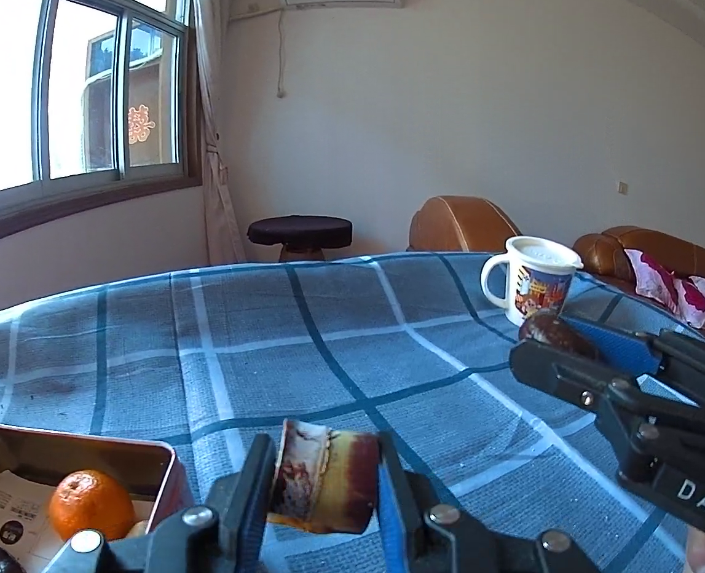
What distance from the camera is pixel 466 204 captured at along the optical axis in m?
1.501

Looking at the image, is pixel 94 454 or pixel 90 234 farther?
pixel 90 234

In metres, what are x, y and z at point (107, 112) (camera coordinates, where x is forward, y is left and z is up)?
(1.384, 1.125, 0.894)

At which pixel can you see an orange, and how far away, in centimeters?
(91, 505), 12.2 centimeters

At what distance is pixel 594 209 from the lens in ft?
7.747

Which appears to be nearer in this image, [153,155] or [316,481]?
[316,481]

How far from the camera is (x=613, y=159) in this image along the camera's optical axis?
2221 millimetres

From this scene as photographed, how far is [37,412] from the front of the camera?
0.220 meters

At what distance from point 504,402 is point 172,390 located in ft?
0.891

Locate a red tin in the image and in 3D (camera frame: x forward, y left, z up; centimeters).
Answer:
(170, 481), at (13.6, 8.1, -8.5)

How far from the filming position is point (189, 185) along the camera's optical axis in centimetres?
206.2

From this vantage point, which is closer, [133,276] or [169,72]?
[133,276]

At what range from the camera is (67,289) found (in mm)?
1127

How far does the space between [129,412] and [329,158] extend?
238.6 centimetres

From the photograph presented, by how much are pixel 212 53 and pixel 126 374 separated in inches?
90.32

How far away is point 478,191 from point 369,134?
0.814m

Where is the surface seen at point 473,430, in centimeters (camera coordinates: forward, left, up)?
(25.1, -9.1, -10.1)

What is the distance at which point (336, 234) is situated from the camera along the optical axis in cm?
206.5

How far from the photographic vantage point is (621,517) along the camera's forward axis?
0.518ft
